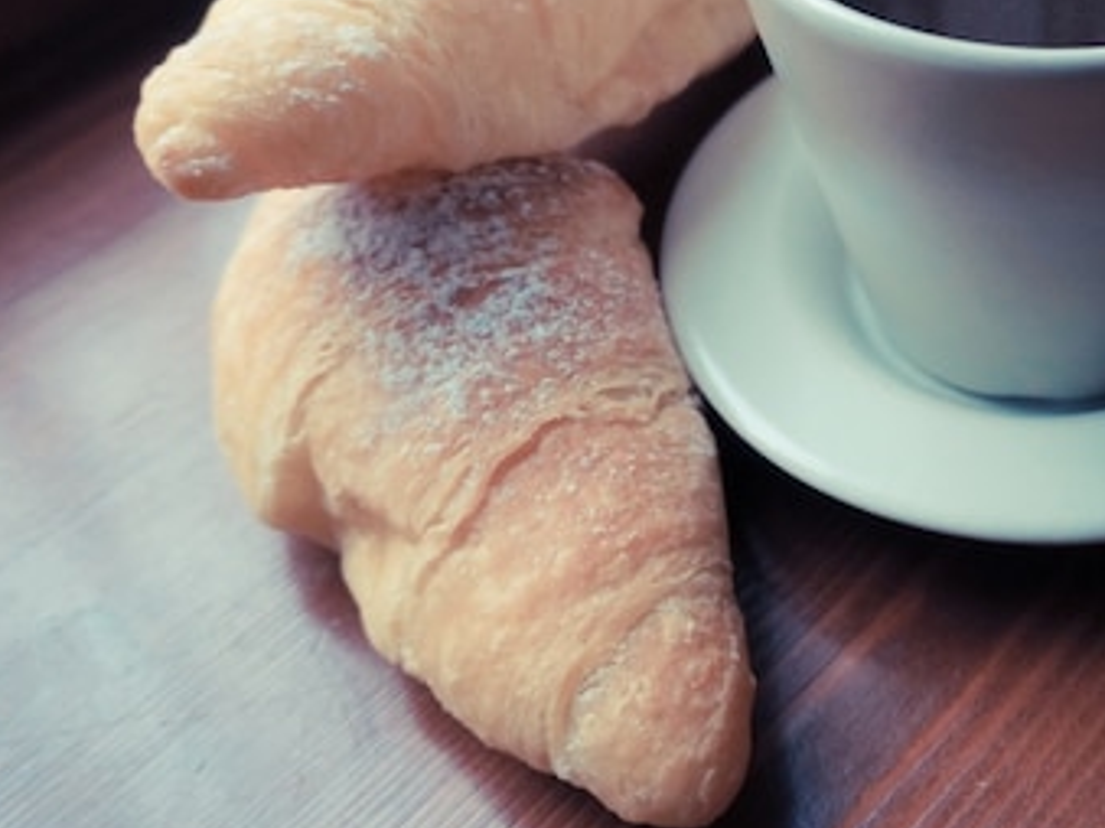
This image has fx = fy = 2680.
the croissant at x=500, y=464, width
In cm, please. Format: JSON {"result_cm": 5.2}
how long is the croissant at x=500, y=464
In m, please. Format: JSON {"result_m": 0.099}
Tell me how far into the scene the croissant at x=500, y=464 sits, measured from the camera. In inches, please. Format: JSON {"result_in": 14.0}
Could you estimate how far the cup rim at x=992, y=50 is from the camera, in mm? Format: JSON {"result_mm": 333}
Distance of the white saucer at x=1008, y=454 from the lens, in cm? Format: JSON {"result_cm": 36.5}
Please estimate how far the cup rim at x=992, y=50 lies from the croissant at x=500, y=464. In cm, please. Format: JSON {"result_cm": 8.7}
